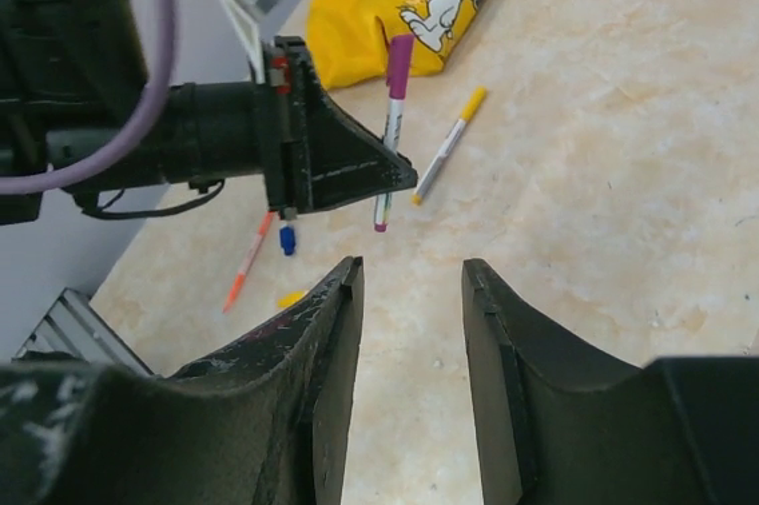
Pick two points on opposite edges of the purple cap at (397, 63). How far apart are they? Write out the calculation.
True span ≈ 4.0 cm
Edge pixels: (392, 98), (403, 35)
Span in the image = √((403 - 392)² + (98 - 35)²) = 64 px
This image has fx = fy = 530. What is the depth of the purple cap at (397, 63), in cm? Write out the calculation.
Distance = focal length × true span / span in the image = 530 × 4.0 / 64 = 33.1 cm
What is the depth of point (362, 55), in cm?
61.4
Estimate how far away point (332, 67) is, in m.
0.638
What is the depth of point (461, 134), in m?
0.539
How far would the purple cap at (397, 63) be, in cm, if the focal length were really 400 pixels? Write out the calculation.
Distance = focal length × true span / span in the image = 400 × 4.0 / 64 = 25.0 cm
